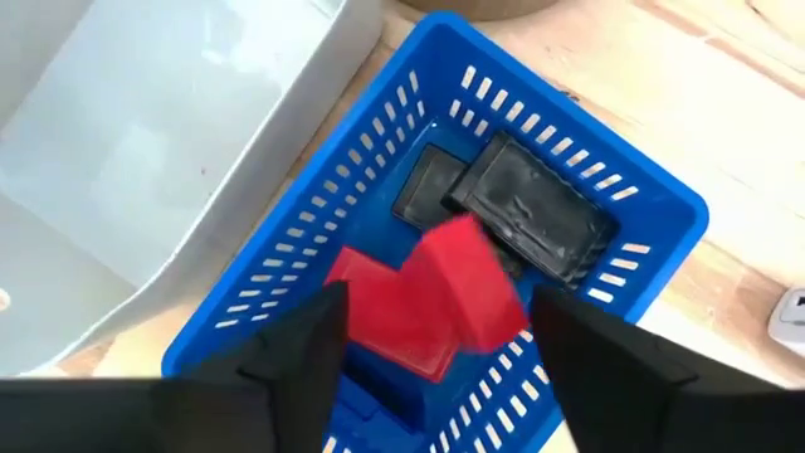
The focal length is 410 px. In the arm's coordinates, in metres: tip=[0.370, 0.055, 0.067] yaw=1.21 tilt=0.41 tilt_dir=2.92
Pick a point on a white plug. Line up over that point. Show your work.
White plug: at (786, 321)
Where the gripper would land: (436, 277)
Offset right in the picture ~ 0.149 m
Offset up in the picture ~ -0.019 m
Picture right, in the arm's axes = (cos(yaw), sin(yaw)) = (cos(1.21), sin(1.21)) = (0.353, 0.936)
Picture up, in the arm's axes = (-sin(yaw), cos(yaw)) = (-0.936, 0.353)
Move = offset right * picture right + offset up * picture up = 0.149 * (0.353, 0.936) + (-0.019) * (-0.936, 0.353) = (0.070, 0.133) m
Target = tip + move = (0.370, 0.055) + (0.070, 0.133) = (0.440, 0.188) m
Distance to move = sqrt(0.070**2 + 0.133**2) = 0.150 m
Lined up before the move (within 0.02 m)? 0.150 >= 0.02, so no
